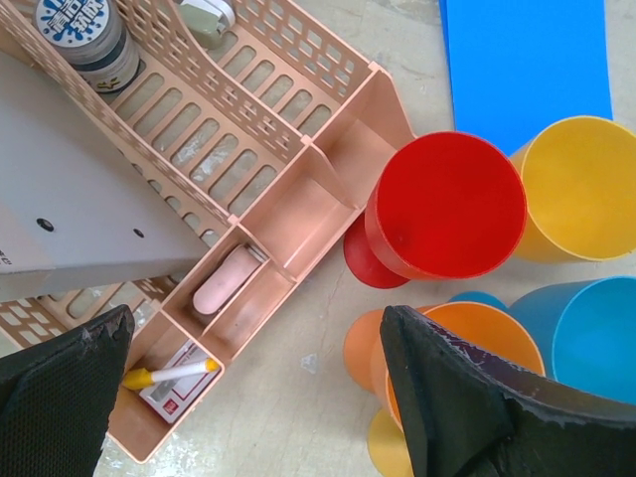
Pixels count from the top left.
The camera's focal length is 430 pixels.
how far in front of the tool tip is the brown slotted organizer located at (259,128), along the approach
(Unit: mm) 237 mm
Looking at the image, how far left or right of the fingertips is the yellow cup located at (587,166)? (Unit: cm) 20.0 cm to the right
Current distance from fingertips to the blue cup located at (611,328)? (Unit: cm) 24.3 cm
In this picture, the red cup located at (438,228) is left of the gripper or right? Right
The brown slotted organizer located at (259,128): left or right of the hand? Left
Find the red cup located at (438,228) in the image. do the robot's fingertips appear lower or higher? Lower
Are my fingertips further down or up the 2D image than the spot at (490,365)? Up
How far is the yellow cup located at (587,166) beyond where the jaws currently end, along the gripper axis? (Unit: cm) 13.7 cm
